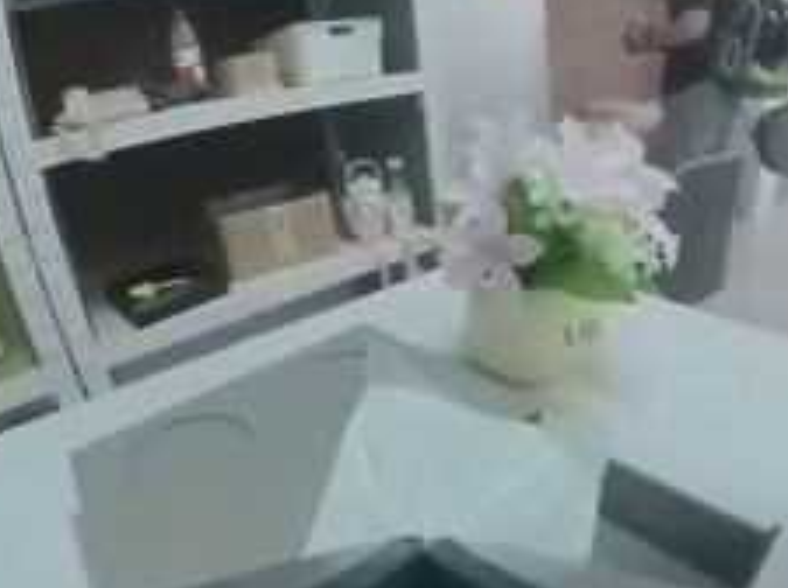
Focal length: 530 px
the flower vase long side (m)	0.11
